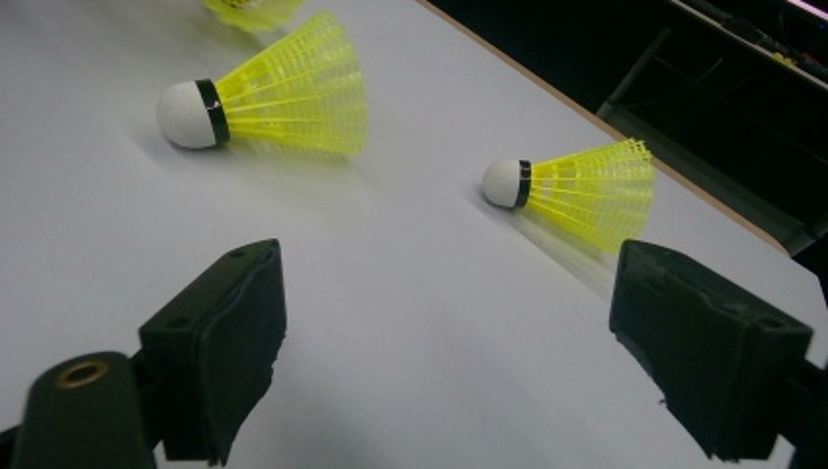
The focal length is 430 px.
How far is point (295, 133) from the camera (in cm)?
18.8
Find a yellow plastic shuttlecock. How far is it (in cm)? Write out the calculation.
Pixel: (288, 100)
Opposite edges: (211, 146), (360, 71)
Size in the image = sqrt((360 - 211)**2 + (146 - 71)**2) = 167 px
Real size ~ 7.0 cm
Depth = focal length * real size / size in the image = 430 * 7.0 / 167 = 18.0 cm
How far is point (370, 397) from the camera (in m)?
0.136
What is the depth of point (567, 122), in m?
0.381
